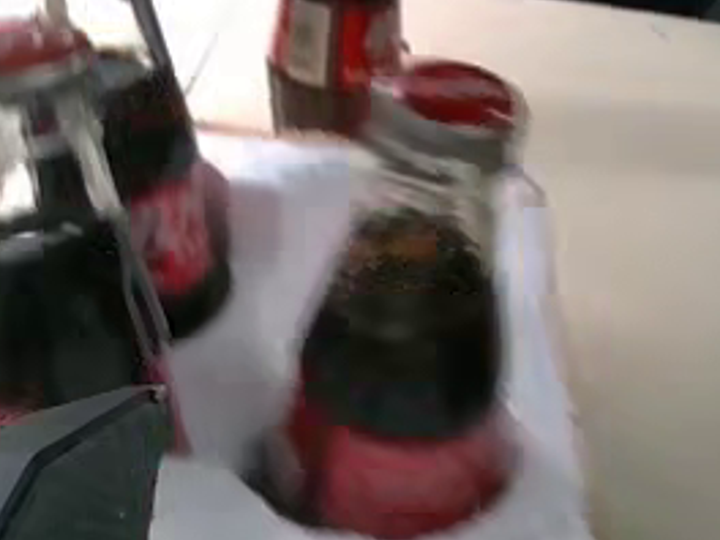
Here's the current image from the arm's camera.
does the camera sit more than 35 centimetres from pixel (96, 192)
no

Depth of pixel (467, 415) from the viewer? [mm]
219 millimetres

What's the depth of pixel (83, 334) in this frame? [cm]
21.6 centimetres

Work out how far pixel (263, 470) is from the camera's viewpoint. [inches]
10.0 inches

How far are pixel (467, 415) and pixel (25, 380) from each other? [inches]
3.5 inches

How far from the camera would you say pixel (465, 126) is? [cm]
19.2 centimetres

